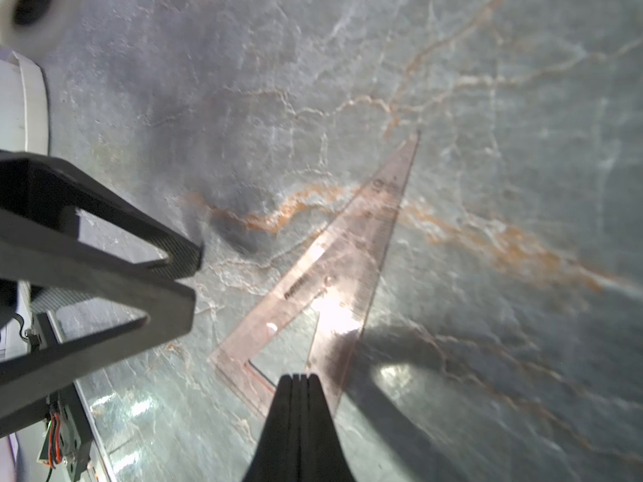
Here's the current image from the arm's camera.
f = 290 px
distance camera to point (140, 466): 20.2 centimetres
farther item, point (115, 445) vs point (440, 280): point (115, 445)
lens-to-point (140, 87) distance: 17.4 centimetres
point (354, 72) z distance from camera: 9.6 centimetres
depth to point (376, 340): 9.9 centimetres
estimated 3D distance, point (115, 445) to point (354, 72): 31.1 centimetres
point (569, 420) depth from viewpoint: 7.5 centimetres
